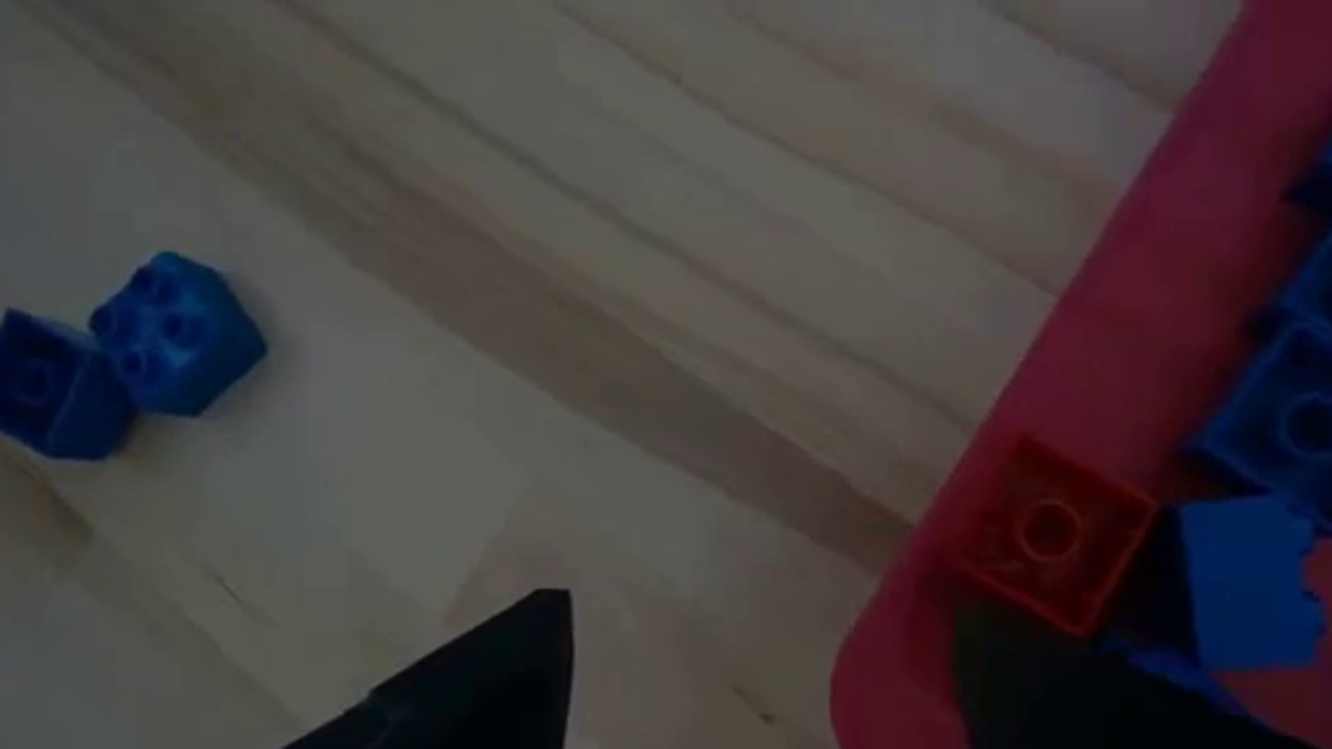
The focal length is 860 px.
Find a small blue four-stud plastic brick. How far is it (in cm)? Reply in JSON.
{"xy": [177, 332], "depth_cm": 22.8}
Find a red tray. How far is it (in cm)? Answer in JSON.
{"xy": [1141, 350], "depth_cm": 19.6}
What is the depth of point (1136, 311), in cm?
19.7
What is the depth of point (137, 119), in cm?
25.9
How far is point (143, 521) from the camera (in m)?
0.248
